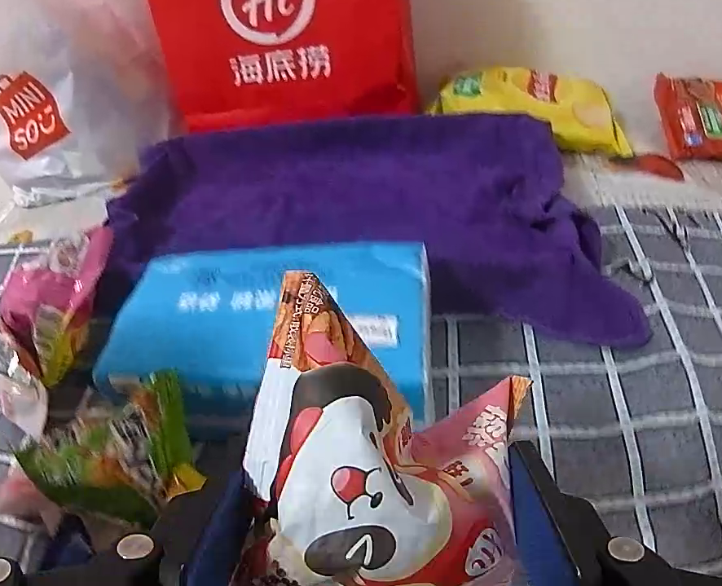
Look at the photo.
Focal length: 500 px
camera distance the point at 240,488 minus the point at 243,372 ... -0.108 metres
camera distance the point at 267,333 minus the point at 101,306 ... -0.093 metres
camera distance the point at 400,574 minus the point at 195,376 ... -0.124 metres
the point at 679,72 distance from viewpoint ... 0.451 metres
